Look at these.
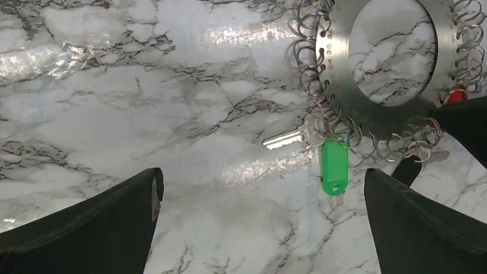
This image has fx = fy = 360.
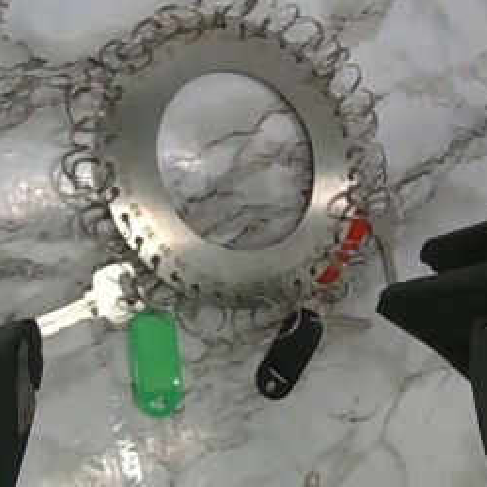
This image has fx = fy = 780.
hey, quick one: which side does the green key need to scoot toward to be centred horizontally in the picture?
right

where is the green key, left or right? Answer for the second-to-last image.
right

